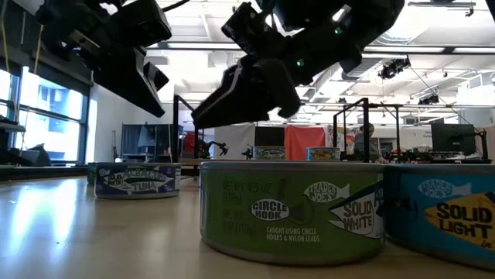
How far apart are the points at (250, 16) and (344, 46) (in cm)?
12.3
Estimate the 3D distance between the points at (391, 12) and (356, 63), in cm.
6.7
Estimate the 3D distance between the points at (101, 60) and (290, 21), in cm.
22.8
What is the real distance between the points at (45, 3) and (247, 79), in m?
0.29
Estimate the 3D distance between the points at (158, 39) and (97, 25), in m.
0.09
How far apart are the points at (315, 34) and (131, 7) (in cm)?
21.7
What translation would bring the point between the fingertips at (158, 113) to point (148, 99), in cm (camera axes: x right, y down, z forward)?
-1.0, -1.6, -0.6
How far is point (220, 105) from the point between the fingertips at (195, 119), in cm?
5.0
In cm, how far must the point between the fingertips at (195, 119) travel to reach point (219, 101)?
5.2
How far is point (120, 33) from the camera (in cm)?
29.4
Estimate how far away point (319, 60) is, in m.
0.29
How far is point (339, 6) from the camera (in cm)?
30.1
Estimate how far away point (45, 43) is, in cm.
22.4
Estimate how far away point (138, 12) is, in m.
0.30
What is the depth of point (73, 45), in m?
0.26
